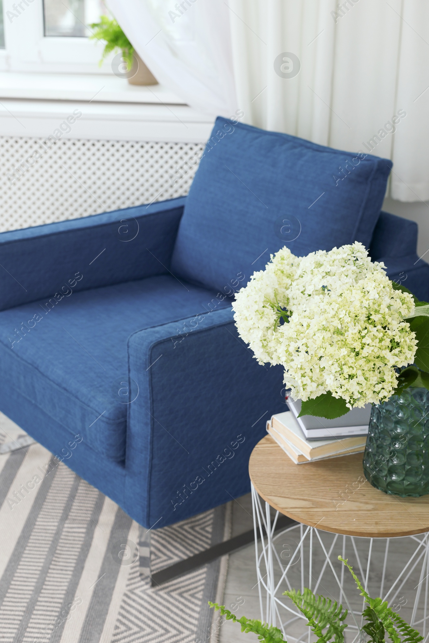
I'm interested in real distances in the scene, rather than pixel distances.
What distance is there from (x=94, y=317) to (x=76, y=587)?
0.68 meters

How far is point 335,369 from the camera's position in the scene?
40.8 inches

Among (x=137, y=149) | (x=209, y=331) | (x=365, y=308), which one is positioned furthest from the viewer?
(x=137, y=149)

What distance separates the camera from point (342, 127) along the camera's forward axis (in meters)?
2.23

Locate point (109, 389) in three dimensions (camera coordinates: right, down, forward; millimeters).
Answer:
(-236, 152, 1623)

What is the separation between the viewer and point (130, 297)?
2071mm

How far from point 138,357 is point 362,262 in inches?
21.6

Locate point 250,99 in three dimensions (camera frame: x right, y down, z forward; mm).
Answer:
(113, -698, 2261)

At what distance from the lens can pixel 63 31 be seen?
279 cm

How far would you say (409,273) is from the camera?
1.85 m

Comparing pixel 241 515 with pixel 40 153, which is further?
pixel 40 153

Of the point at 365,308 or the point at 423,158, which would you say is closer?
the point at 365,308

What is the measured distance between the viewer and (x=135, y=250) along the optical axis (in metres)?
2.20

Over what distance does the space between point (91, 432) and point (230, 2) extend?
1357 mm

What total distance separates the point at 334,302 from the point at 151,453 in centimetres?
67

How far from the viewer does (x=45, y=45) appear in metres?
2.76

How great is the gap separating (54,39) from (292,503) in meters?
2.20

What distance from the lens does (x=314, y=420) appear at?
131 cm

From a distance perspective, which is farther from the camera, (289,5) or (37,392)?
(289,5)

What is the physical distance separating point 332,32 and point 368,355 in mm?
1416

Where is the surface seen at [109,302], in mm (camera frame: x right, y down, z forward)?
(-297, -54, 2039)

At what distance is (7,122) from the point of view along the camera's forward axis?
2.50 metres

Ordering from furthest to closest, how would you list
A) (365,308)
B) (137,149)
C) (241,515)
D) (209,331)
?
(137,149)
(241,515)
(209,331)
(365,308)
